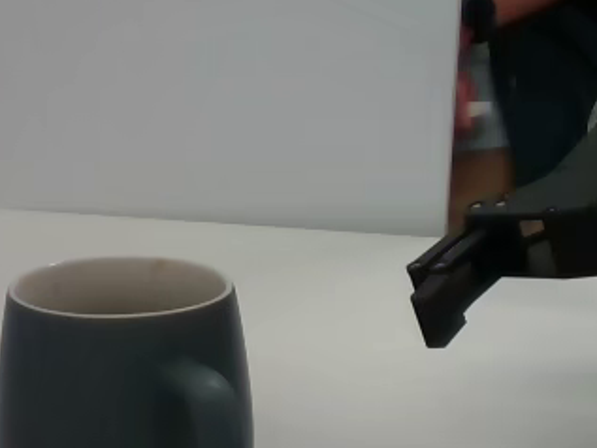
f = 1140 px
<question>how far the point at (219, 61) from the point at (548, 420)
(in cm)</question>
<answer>41.8 centimetres</answer>
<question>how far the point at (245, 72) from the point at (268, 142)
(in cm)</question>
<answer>5.3 centimetres</answer>
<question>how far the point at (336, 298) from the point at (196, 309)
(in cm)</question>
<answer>32.2 centimetres</answer>
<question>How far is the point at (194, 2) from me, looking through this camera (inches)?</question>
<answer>32.5 inches</answer>
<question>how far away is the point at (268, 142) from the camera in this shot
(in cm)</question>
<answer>84.3 centimetres</answer>
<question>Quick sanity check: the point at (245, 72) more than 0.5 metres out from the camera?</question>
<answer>Yes</answer>
